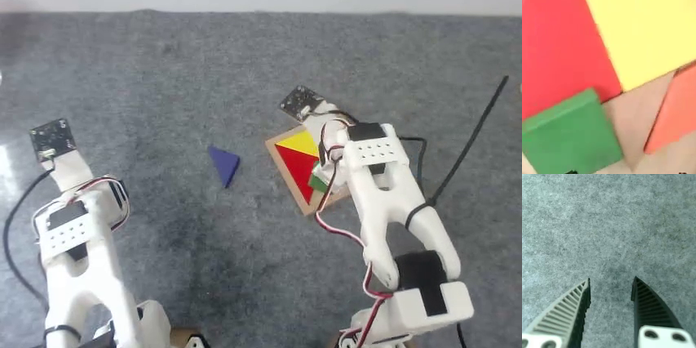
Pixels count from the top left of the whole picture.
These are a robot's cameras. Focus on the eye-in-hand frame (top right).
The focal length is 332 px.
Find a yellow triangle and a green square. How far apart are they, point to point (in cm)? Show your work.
Yellow triangle: at (655, 12), depth ~ 13.1 cm
Green square: at (567, 136), depth ~ 13.3 cm
Difference across the image ~ 6.0 cm
Depth difference = 13.3 - 13.1 = 0.2 cm
Distance = sqrt(difference across the image**2 + depth difference**2) = sqrt(6.0**2 + 0.2**2) = 6.0 cm
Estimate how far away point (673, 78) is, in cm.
13.9
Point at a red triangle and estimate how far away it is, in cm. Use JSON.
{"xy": [549, 49], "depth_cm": 12.8}
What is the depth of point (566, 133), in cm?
13.2
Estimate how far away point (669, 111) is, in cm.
14.3
